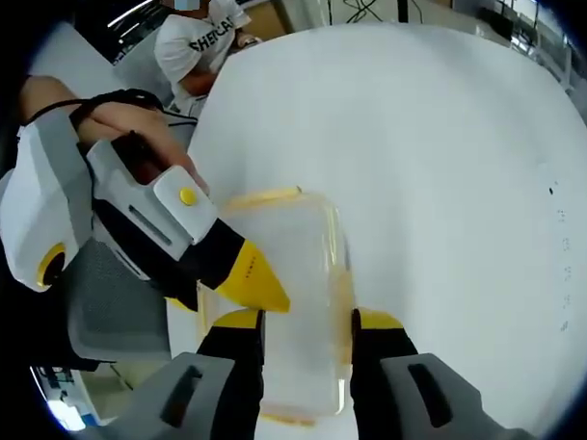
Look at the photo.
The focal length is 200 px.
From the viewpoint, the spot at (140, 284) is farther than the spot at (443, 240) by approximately 0.08 m.
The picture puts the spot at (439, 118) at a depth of 0.19 m.
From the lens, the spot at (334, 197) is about 0.21 m away.
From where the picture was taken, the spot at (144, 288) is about 0.25 m away.
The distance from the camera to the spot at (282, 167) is 0.24 m.
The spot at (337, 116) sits 0.24 m from the camera.
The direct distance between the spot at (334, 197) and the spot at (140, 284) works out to 0.31 m.
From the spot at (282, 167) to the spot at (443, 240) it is 0.20 m.
